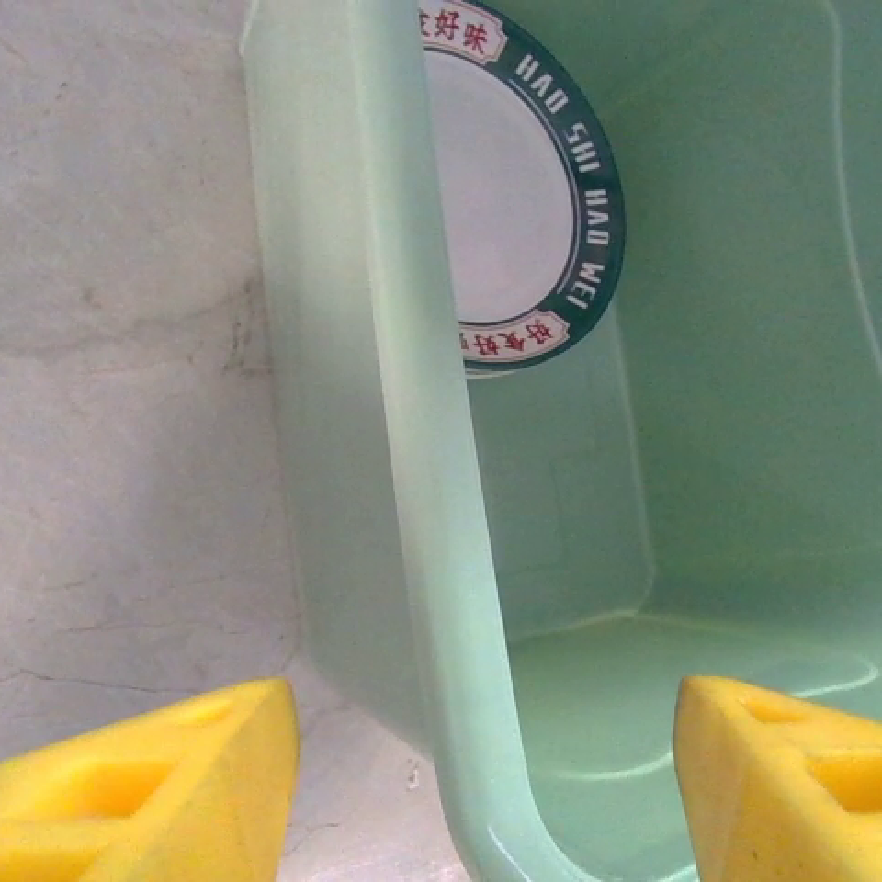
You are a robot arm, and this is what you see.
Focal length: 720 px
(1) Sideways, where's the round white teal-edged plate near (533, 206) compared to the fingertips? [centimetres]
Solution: 2.7 centimetres right
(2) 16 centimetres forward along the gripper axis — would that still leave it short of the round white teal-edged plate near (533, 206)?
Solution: yes
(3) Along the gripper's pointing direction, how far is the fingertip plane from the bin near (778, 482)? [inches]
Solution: roughly 9.1 inches
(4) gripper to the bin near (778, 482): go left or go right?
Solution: right
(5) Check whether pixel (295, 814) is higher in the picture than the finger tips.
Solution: no
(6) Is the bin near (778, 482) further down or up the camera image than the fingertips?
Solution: up
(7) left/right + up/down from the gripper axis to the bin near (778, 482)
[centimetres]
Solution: 14.1 centimetres right / 9.4 centimetres down
